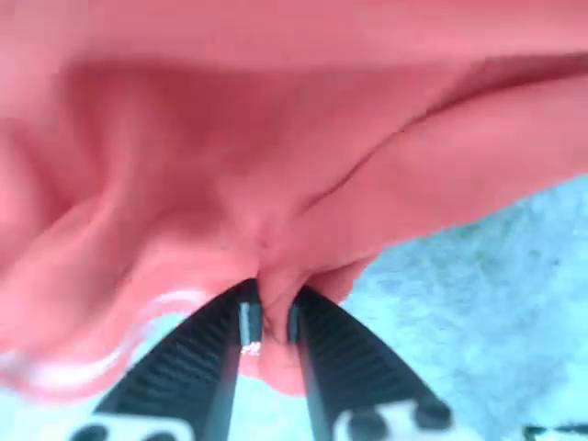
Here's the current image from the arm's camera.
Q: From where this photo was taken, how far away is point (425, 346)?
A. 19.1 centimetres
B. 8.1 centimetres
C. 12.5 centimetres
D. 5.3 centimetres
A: A
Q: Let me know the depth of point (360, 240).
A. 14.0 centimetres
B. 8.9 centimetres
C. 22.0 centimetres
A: A
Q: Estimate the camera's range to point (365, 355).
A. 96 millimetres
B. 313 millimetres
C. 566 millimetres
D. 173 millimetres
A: A
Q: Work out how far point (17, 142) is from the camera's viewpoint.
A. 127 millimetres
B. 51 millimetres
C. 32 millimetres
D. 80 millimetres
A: A
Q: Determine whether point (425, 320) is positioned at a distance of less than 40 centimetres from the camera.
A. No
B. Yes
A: B
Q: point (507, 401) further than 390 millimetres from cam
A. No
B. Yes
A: A
